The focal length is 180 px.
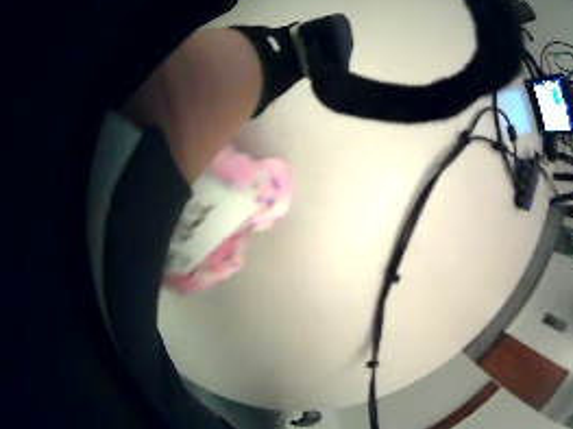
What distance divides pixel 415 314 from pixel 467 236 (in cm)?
11.4

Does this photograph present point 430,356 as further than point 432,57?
Yes

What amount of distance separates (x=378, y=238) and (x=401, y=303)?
89 millimetres

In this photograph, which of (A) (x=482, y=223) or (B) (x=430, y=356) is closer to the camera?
(A) (x=482, y=223)

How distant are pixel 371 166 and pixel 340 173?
25 mm

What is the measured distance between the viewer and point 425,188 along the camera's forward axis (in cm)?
11.9

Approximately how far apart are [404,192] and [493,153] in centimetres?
14.0

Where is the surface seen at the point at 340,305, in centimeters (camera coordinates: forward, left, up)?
(15.4, -4.5, -8.9)

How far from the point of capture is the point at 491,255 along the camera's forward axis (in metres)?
0.117

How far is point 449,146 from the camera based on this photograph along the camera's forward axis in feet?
0.345

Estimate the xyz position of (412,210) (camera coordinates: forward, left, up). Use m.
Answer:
(0.125, -0.106, 0.003)

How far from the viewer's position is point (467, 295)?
13.4cm

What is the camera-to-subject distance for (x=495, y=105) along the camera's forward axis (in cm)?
7.4

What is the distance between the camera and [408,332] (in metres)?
0.157

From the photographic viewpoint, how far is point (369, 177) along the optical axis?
12.5 centimetres

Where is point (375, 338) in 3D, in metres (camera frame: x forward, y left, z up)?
(0.165, -0.088, -0.155)

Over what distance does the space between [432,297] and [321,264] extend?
140 millimetres

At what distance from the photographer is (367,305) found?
151mm

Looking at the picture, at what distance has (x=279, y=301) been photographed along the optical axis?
0.526 feet

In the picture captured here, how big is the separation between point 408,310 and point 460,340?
0.648ft
